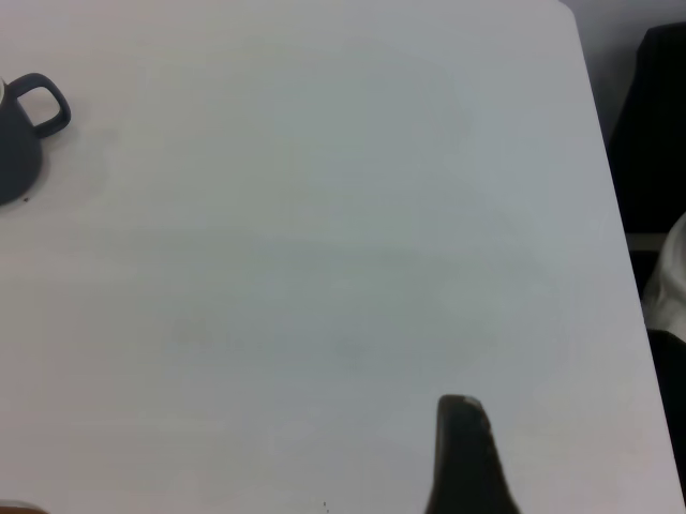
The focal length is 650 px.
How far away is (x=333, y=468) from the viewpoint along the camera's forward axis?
0.45m

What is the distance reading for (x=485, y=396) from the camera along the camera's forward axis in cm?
48.1

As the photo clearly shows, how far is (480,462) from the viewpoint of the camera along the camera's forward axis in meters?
0.10

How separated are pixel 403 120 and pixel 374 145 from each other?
0.138 feet

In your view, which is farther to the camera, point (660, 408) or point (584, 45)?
point (584, 45)

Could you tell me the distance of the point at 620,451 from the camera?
1.529 ft

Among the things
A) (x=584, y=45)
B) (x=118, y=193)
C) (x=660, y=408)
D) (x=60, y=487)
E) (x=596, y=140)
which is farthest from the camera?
(x=584, y=45)

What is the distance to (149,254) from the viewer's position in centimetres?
52.7

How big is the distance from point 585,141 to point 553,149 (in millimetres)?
34

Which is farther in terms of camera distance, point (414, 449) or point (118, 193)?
point (118, 193)

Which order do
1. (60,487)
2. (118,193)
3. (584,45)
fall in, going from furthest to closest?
(584,45), (118,193), (60,487)

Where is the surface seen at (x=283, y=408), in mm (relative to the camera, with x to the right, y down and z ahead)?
(-38, 105, 468)

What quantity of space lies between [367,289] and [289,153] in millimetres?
152

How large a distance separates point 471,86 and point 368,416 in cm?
35.0

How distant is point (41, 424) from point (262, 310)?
172 mm

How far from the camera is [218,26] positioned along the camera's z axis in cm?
66.5

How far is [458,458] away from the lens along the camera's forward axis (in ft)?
0.33

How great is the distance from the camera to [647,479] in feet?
1.50

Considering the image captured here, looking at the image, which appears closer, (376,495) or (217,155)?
(376,495)

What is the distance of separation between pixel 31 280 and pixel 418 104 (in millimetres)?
374

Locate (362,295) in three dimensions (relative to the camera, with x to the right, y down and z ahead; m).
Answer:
(0.020, 0.026, 0.518)

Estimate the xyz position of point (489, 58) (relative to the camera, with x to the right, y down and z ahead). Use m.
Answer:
(0.154, -0.207, 0.664)

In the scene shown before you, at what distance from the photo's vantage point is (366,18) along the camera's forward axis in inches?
26.95
